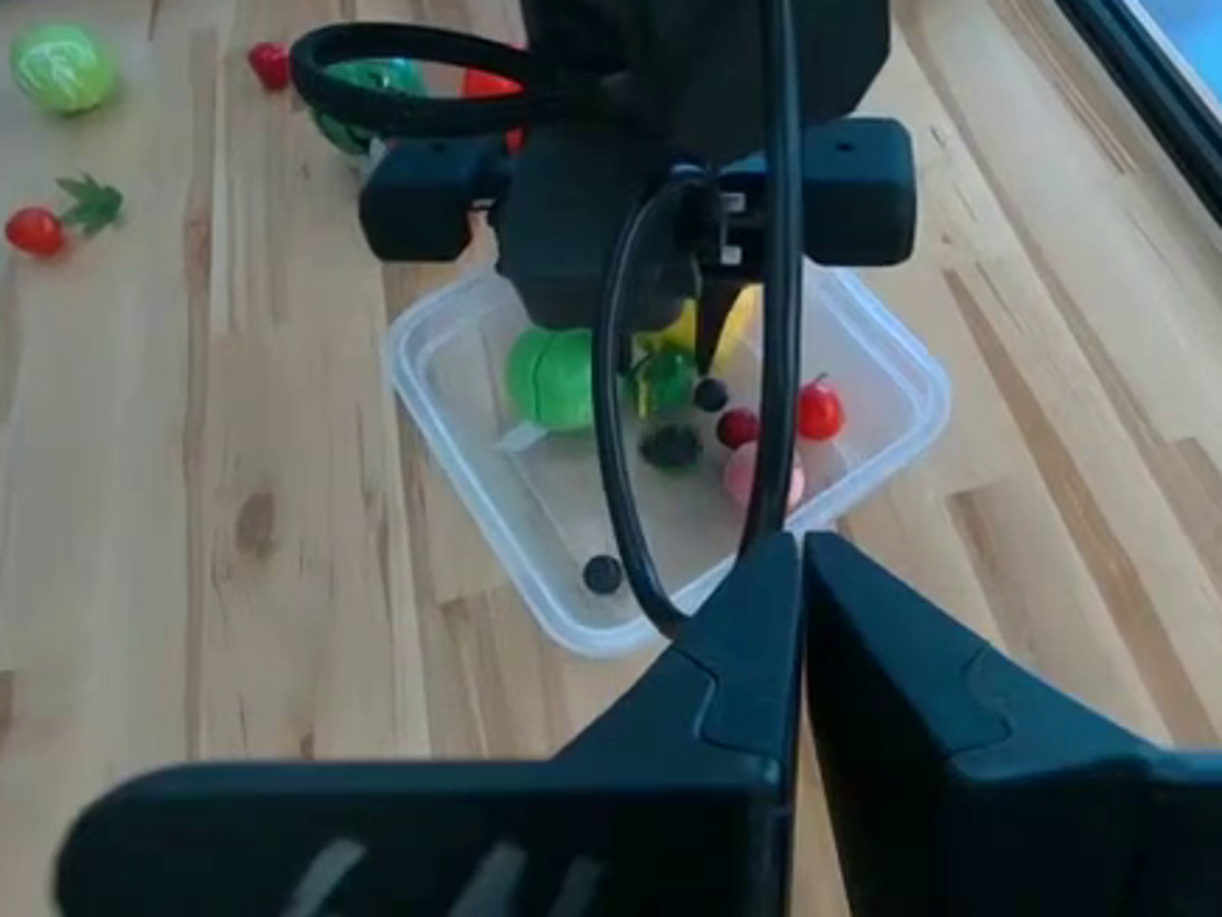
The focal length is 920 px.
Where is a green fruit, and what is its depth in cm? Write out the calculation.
Location: (65, 71)
Edge pixels: (31, 98), (92, 37)
Size in pixels = sqrt((92 - 31)^2 + (98 - 37)^2) = 86 px
Real size ≈ 4.7 cm
Distance = focal length * real size / size in pixels = 920 * 4.7 / 86 = 50.3 cm
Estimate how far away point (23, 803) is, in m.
0.341
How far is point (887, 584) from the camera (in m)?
0.090
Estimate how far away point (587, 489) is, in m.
0.394
